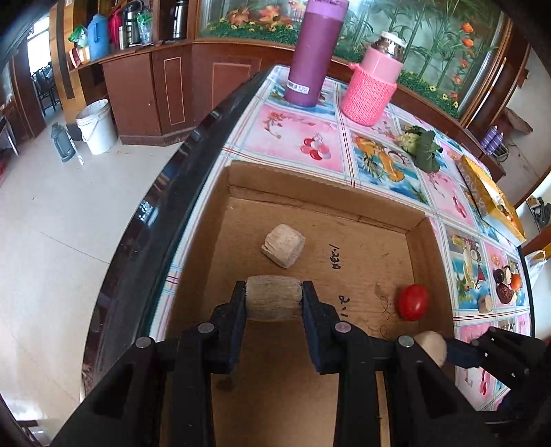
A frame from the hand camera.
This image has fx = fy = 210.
Determine whether the surface at column 453, row 249 is located at a distance greater than 9 centimetres from the camera. Yes or no?
yes

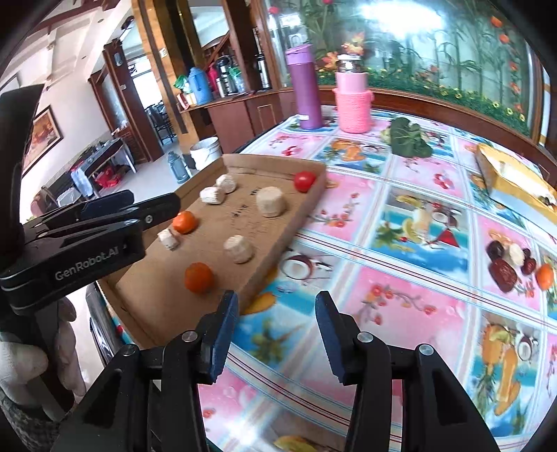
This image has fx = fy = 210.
Determine whether the surface at column 387, row 349 is located at a distance greater than 10 centimetres from the camera. Yes or no?
no

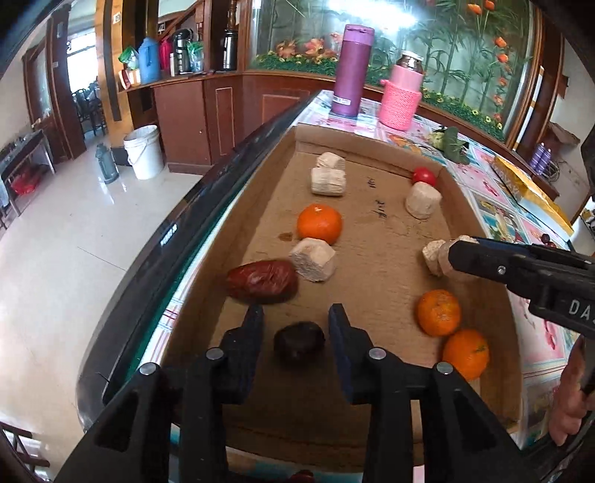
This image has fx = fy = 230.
Determine whether the surface at column 324, row 90 is located at a distance greater than 29 centimetres from the camera. Yes or no?
yes

